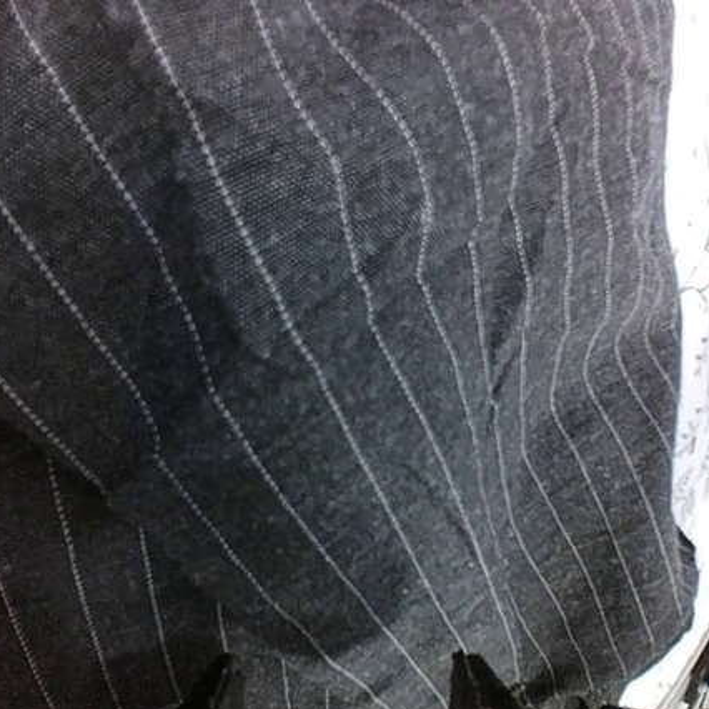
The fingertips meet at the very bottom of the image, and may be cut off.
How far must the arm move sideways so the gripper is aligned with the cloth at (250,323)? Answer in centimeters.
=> Left by 1.3cm
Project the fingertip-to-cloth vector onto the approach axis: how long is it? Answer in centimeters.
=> 0.8cm
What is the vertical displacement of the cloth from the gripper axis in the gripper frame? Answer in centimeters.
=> Up by 6.4cm
